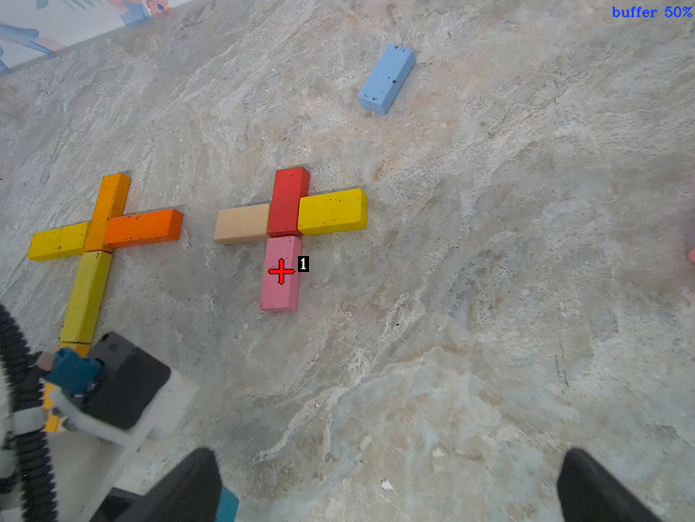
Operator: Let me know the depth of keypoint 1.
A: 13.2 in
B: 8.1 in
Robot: A: 13.2 in
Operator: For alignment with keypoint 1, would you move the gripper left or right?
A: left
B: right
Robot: A: left
